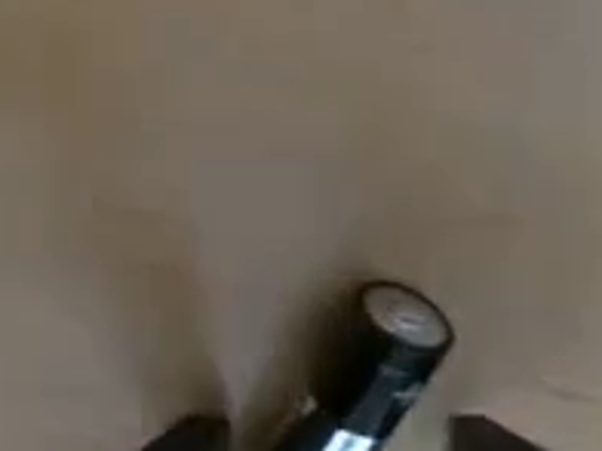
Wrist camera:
need distance the small battery seen at [333, 440] to pixel [47, 375]
=> My estimate is 29 millimetres.
How far is the small battery seen at [333, 440] from where the picture was taken?
=> Estimated at 97 millimetres.
Give the depth of pixel [382, 388] relative to the camera.
=> Somewhere near 94 millimetres.
